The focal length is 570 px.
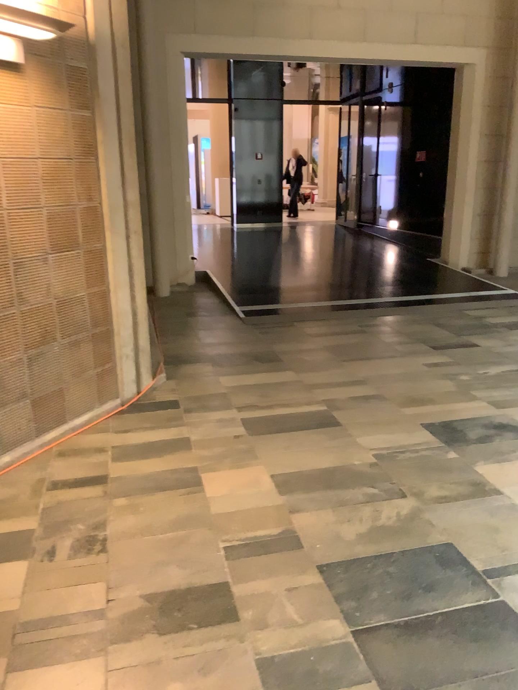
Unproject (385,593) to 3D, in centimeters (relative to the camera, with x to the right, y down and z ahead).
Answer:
(46, 92, 210)

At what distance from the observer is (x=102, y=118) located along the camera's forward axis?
3.40m

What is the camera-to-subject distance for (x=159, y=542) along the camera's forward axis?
7.93 ft

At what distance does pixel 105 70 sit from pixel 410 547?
302 cm

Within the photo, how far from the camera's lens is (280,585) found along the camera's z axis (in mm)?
2150

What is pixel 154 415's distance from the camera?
12.1ft

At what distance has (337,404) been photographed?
12.6ft

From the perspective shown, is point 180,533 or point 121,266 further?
point 121,266

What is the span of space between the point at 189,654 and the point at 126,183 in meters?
2.80

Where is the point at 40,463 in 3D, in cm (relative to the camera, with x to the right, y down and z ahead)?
(-118, 65, 308)

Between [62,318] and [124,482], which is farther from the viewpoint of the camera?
[62,318]

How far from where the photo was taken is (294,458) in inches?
123

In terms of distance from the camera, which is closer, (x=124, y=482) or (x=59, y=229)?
(x=124, y=482)

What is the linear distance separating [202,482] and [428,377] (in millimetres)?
2153

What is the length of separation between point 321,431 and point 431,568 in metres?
1.30

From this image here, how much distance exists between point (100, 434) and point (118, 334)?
0.72 m

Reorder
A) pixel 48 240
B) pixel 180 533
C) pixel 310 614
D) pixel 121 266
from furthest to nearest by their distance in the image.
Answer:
pixel 121 266 → pixel 48 240 → pixel 180 533 → pixel 310 614

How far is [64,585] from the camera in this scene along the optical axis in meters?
2.17

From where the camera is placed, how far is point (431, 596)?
209cm

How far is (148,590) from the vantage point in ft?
7.02

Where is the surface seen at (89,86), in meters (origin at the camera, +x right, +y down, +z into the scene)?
(-0.98, -1.48, 3.30)

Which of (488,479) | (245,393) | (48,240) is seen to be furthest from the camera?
(245,393)

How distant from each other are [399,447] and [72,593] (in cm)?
187
